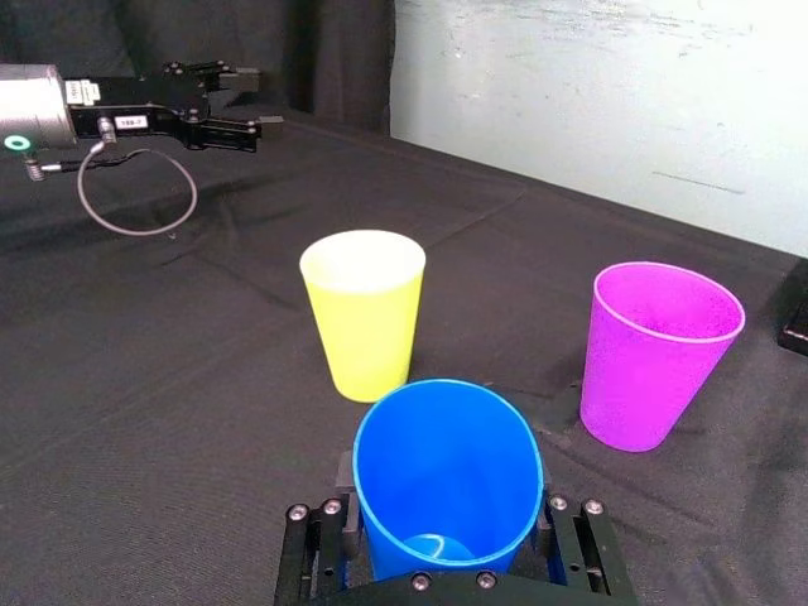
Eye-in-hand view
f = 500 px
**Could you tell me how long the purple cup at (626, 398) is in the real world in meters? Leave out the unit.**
0.092

